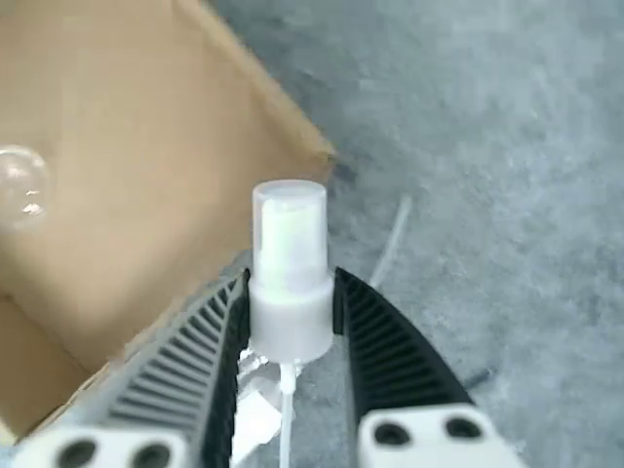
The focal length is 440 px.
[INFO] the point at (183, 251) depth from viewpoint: 20 cm.
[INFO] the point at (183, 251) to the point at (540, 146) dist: 16 cm.
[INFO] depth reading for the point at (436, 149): 19 cm.
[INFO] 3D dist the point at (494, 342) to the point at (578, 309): 4 cm.
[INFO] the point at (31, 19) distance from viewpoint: 19 cm.
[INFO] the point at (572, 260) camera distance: 19 cm.
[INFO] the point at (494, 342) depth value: 19 cm.
